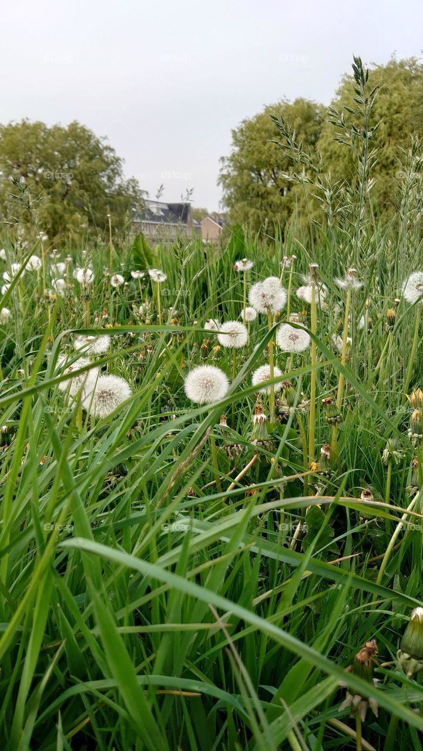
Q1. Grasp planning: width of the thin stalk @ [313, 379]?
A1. I'd estimate 0.4 cm.

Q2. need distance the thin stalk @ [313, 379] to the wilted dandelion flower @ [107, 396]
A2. roughly 20.3 cm

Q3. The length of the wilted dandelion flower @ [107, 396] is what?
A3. Roughly 4.8 cm.

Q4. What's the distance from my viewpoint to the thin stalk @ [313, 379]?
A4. That's 69.3 cm.

